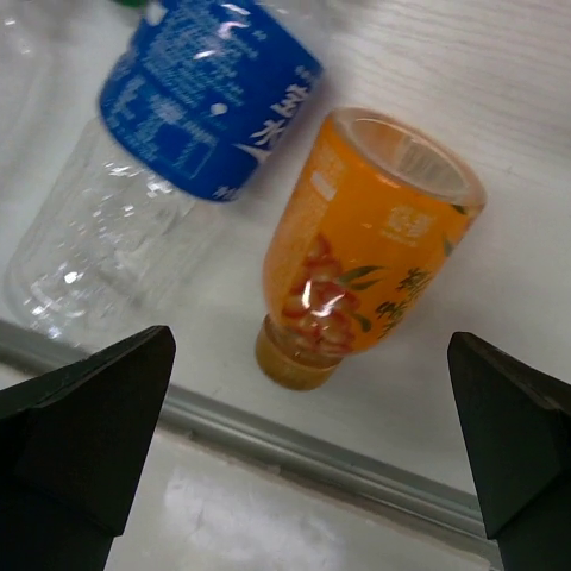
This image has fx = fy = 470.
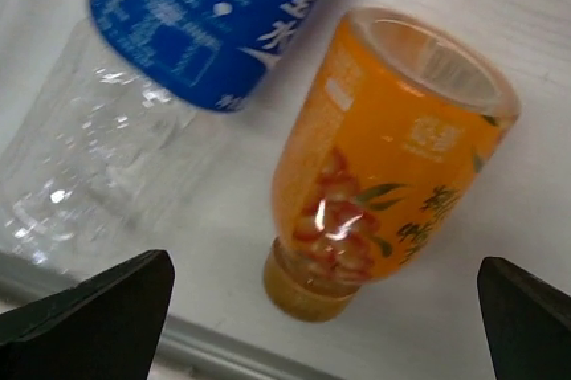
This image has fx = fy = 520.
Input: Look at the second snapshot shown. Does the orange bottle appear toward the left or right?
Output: right
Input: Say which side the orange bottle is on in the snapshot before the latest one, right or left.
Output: right
